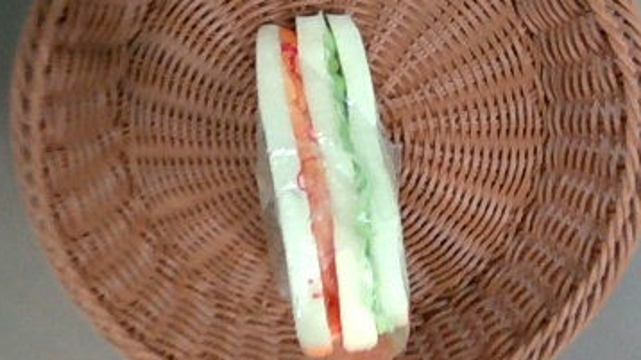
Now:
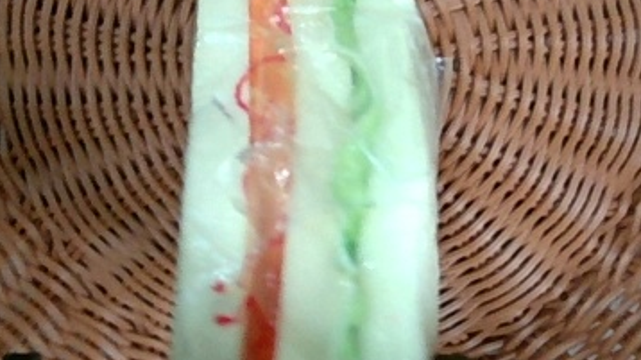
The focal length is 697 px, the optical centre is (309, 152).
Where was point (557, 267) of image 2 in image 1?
[479, 254]
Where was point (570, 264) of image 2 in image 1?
[487, 252]
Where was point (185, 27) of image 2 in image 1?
[240, 121]
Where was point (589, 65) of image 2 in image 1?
[487, 134]
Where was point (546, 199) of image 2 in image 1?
[466, 214]
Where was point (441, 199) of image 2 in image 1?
[401, 215]
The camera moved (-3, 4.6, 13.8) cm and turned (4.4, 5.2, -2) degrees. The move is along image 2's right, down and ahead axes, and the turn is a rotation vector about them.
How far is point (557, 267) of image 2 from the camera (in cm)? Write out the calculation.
In image 1: (479, 254)
Lens distortion: small
Corrected for the turn = (479, 254) rotated by (-4.4, -5.2, 2) degrees = (411, 312)
Disparity in x = 411 - 557 = -146 px
Pixels from centre = 411 - 309 = 102 px
Depth = (focal length * move right - pixels from centre * move ahead) / disparity = (697 * (-3) - 102 * 13.8) / (-146) = (-2091 - 1407.6) / (-146) = -3498.6 / (-146) = 24.0 cm
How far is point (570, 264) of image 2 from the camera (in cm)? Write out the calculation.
In image 1: (487, 252)
Lens distortion: small
Corrected for the turn = (487, 252) rotated by (-4.4, -5.2, 2) degrees = (419, 310)
Disparity in x = 419 - 570 = -151 px
Pixels from centre = 419 - 309 = 110 px
Depth = (focal length * move right - pixels from centre * move ahead) / disparity = (697 * (-3) - 110 * 13.8) / (-151) = (-2091 - 1518) / (-151) = -3609 / (-151) = 23.9 cm
